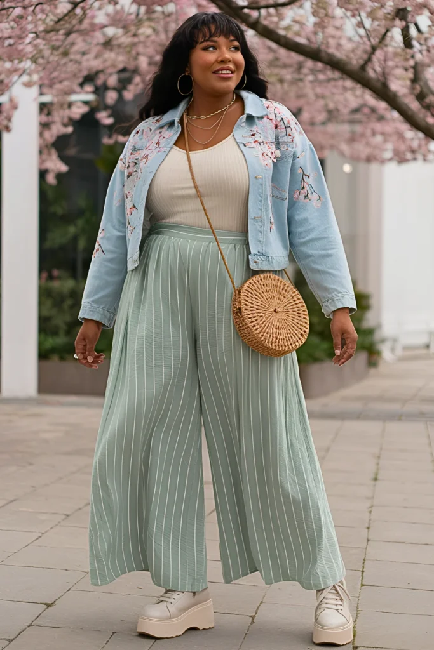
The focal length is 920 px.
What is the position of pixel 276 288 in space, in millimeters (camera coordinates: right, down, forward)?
(164, -101, 2562)

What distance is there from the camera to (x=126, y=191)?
8.76 ft

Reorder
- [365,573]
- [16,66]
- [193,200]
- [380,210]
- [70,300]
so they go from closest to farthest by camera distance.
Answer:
[193,200] → [365,573] → [16,66] → [70,300] → [380,210]

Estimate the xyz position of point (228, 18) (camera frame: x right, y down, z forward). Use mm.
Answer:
(32, -867, 2613)

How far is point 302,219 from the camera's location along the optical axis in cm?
262

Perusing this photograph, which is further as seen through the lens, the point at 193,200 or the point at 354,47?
the point at 354,47

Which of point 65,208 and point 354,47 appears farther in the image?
point 65,208

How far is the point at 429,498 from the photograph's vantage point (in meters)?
4.50

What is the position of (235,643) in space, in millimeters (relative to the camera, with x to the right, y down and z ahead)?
(51, 882, 2553)

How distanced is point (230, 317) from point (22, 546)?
1.54 m

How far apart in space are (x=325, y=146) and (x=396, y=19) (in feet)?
15.7

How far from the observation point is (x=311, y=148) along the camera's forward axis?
269cm

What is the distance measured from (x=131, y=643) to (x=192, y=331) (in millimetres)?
875

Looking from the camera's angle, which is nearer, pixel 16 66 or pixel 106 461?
pixel 106 461

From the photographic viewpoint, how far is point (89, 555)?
2.59 m

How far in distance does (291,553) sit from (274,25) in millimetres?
5523

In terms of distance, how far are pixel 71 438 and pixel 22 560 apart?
2919 mm

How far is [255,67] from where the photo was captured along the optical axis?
9.00 ft

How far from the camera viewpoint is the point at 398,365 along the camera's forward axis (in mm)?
12352

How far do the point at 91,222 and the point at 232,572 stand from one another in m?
8.13

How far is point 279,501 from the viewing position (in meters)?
2.55

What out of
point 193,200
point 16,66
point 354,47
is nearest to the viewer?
point 193,200

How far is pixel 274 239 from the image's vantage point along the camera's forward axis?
102 inches
